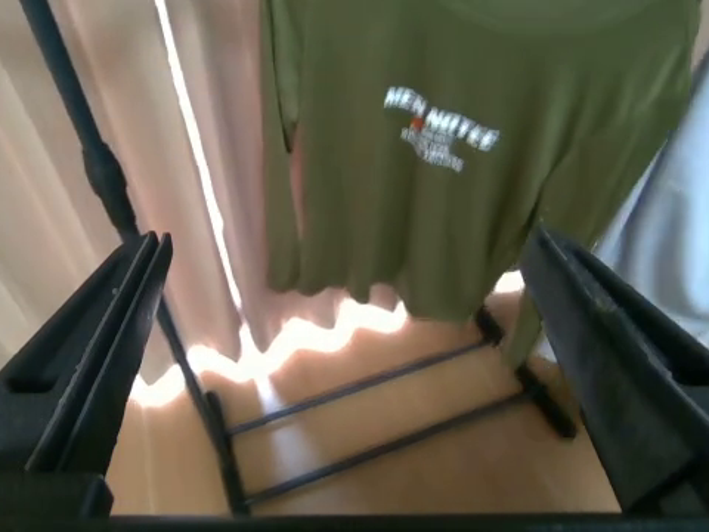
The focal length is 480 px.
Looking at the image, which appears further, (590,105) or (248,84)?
(248,84)

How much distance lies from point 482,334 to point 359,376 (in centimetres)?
34.4

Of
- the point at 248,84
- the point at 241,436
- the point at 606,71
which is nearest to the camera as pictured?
the point at 606,71

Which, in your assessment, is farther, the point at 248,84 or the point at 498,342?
the point at 498,342

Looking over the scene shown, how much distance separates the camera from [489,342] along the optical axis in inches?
49.79

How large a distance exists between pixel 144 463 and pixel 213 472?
0.158m

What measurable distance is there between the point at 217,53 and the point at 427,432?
0.884m

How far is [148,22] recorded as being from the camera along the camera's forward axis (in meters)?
0.565

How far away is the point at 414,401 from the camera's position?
45.59 inches

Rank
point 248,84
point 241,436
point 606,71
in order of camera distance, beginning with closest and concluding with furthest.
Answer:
point 606,71, point 248,84, point 241,436

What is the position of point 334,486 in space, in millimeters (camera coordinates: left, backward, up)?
(46, -1026, -473)

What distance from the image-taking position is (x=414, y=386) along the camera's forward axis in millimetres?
1180

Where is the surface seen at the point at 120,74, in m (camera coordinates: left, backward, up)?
(0.306, -0.597, 0.250)

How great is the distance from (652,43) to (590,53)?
0.045 m

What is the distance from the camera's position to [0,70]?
543 millimetres

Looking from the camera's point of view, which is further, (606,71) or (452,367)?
(452,367)

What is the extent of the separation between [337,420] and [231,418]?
9.67 inches

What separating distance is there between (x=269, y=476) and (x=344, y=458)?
16.9 centimetres

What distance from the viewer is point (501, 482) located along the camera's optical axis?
41.35 inches

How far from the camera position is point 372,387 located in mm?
1172

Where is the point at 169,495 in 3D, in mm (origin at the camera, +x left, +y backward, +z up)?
(394, -979, -487)

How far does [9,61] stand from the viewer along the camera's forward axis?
21.31 inches

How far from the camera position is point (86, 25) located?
0.545m
